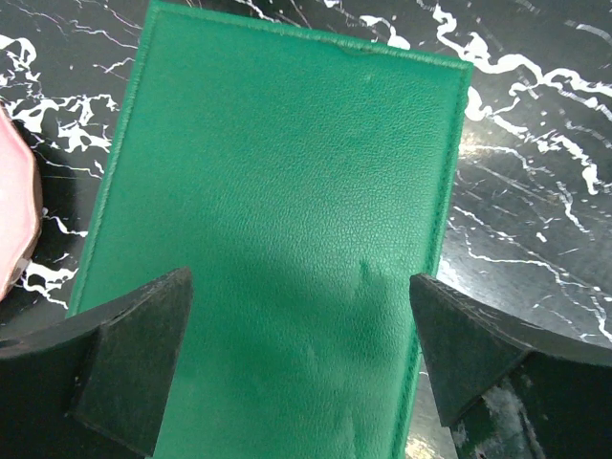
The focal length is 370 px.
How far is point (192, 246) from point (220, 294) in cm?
2.7

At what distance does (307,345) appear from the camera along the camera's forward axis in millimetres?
175

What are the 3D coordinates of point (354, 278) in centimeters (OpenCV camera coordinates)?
(2.2, 2.2, 17.8)

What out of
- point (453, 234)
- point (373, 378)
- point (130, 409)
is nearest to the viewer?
point (130, 409)

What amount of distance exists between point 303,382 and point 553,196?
0.236m

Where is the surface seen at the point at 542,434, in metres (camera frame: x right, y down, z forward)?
(0.043, 0.037, 0.068)

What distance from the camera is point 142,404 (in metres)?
0.105

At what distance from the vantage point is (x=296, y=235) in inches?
7.09

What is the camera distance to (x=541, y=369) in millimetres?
67

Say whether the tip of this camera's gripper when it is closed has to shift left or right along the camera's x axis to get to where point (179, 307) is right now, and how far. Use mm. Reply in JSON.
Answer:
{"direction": "left", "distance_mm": 44}

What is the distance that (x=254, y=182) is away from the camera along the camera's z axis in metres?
0.182

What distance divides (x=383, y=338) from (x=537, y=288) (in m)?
0.165

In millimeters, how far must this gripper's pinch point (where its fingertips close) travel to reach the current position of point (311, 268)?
30

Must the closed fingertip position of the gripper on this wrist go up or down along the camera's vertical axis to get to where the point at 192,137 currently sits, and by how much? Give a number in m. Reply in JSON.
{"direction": "up", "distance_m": 0.067}

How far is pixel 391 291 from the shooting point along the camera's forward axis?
0.583 feet

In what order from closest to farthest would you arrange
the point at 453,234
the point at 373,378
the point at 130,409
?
the point at 130,409, the point at 373,378, the point at 453,234

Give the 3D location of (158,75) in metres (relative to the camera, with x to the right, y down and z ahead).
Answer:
(-0.076, -0.080, 0.188)

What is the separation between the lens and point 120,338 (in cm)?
9.2

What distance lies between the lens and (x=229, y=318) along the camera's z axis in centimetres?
17.7

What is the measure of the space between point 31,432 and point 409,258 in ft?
0.498

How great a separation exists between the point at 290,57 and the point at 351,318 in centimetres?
13.4

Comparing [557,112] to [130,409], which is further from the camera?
[557,112]

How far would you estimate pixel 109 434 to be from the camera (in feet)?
0.288

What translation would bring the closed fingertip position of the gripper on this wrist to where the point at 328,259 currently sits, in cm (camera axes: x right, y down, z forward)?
(1.2, -0.7, 3.0)

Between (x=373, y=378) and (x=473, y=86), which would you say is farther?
(x=473, y=86)

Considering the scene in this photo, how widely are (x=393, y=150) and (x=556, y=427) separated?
141 millimetres

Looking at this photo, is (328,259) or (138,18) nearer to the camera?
(328,259)
